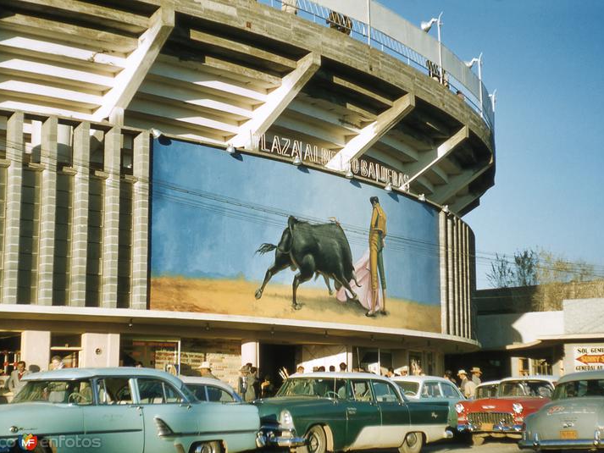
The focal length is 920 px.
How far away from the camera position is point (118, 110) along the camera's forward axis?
83.2ft

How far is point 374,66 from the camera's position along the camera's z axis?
97.4ft

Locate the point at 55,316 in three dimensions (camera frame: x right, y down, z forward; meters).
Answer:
(-6.12, 2.23, 22.79)

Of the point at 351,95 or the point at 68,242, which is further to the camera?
the point at 351,95

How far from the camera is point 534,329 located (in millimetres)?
43640

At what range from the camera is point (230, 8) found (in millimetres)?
25924

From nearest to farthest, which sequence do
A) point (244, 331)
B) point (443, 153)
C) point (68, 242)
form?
point (68, 242)
point (244, 331)
point (443, 153)

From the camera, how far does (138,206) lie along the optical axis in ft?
79.0

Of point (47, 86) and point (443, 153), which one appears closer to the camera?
point (47, 86)

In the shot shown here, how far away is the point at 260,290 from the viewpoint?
26.5 m

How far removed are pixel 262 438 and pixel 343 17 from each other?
18.4 m

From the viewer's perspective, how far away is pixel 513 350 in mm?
46669

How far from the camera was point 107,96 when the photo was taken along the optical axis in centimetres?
2631

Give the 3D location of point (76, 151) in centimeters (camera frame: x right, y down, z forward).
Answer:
(-573, -192, 2335)

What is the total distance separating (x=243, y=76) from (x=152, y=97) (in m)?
2.78

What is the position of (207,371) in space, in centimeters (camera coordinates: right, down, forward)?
(-216, 329, 2089)

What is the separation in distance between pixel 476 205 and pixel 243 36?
2398 cm

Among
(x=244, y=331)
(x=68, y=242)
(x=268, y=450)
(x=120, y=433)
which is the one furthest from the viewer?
(x=244, y=331)

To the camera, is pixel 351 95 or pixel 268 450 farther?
pixel 351 95

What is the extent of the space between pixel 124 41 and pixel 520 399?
1412cm

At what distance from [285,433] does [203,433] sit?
1.83m

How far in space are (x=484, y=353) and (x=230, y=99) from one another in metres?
25.0

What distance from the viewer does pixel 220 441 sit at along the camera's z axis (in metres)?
13.9
